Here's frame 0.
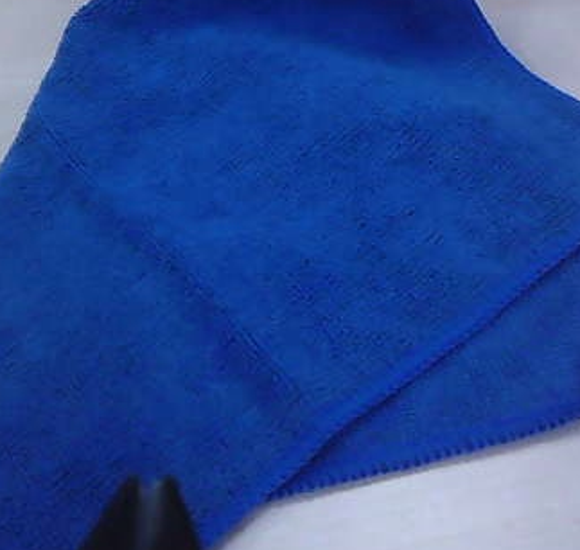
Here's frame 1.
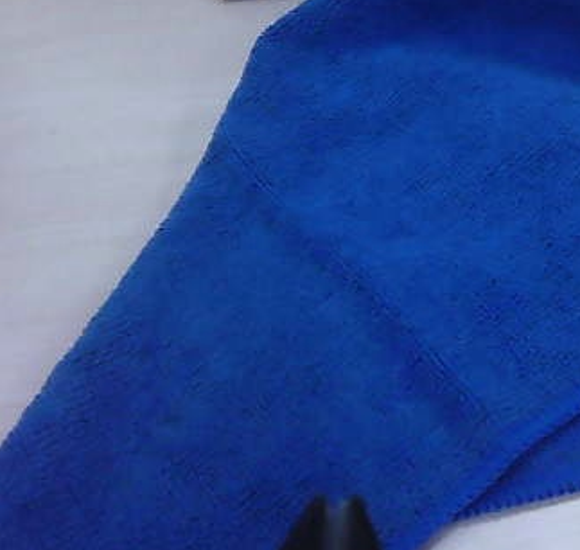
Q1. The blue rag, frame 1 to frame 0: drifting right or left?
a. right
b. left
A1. b

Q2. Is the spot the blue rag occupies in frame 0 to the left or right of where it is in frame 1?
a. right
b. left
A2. b

